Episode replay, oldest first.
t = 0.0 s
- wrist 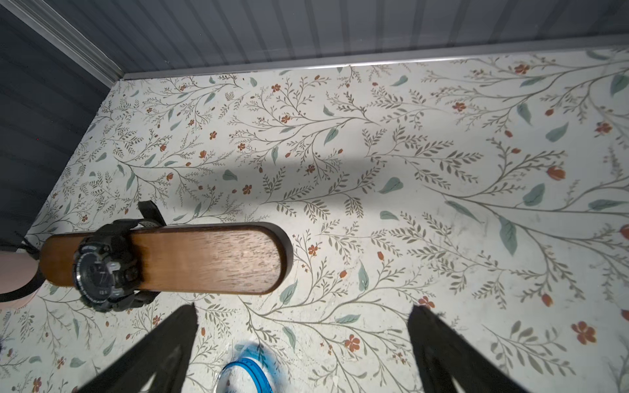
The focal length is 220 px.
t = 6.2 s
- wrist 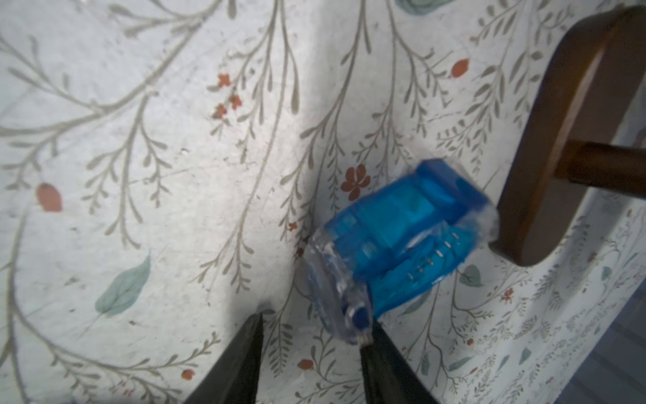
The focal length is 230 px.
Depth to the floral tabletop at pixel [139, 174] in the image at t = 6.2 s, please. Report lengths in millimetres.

Approximately 70 millimeters.

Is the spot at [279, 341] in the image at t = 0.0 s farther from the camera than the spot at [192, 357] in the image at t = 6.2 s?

Yes.

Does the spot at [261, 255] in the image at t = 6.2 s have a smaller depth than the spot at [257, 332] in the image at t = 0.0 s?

Yes.

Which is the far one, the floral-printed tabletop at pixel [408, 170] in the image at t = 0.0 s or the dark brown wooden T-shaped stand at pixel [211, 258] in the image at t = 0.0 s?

The floral-printed tabletop.

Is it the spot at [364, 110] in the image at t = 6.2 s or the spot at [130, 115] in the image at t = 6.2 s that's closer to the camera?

The spot at [130, 115] in the image at t = 6.2 s.

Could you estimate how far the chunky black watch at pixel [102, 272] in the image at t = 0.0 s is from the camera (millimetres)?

Approximately 167 millimeters.

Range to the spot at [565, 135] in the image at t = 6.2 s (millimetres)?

Approximately 111 millimeters.

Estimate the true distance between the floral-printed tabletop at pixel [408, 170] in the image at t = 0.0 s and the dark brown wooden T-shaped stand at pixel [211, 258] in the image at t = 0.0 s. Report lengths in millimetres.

Approximately 260 millimeters.

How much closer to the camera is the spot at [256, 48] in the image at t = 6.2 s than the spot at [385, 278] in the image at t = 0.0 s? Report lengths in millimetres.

192 millimeters.

